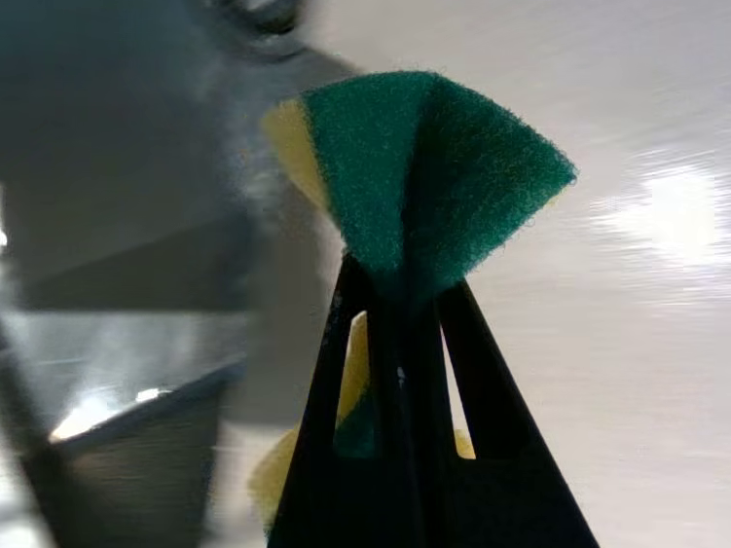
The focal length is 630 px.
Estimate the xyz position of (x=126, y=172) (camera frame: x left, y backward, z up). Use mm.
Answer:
(156, -407, 66)

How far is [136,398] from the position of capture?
1.361 ft

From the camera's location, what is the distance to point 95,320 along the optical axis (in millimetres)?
401

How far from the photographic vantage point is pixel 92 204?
0.396m

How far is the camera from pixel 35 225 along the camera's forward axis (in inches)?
14.93

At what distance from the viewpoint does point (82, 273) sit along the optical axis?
1.294 ft

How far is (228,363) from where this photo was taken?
45.0 cm

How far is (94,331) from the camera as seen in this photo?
1.317 ft

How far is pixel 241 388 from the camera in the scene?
1.468ft

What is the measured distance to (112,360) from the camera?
40.8 cm
